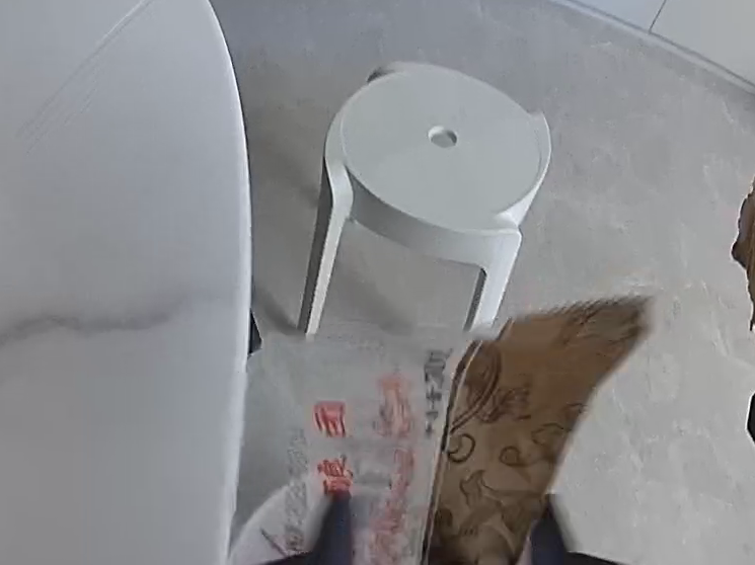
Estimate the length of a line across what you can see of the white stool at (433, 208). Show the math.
Physical size ≈ 23.8 cm
Edges: (321, 192), (520, 222)
Size in pixels = √((520 − 321)² + (222 − 192)²) = 201 px
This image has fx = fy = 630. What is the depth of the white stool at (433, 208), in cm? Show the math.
Distance = focal length × physical size ÷ size in pixels = 630 × 23.8 ÷ 201 = 74.6 cm
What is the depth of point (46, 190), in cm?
27.3
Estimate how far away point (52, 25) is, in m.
0.321
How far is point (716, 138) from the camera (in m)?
1.514
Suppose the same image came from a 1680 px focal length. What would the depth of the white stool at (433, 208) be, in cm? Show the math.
Distance = focal length × physical size ÷ size in pixels = 1680 × 23.8 ÷ 201 = 198.9 cm
